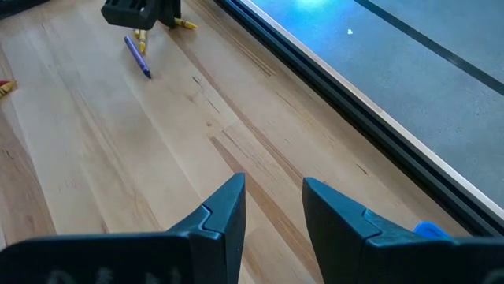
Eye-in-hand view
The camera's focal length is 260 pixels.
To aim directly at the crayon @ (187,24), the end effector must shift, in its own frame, up.
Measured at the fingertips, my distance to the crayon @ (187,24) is 13.9in.
